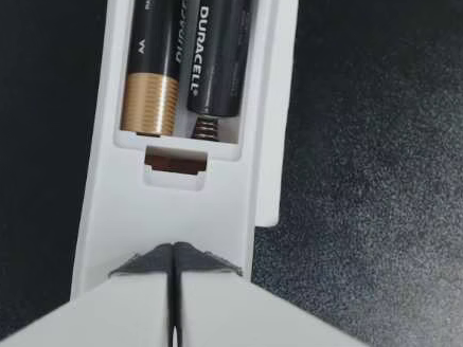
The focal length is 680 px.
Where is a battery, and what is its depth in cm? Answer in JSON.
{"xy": [160, 0], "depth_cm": 17.4}
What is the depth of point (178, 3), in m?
0.177
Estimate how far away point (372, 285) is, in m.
0.200
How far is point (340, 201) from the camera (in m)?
0.200
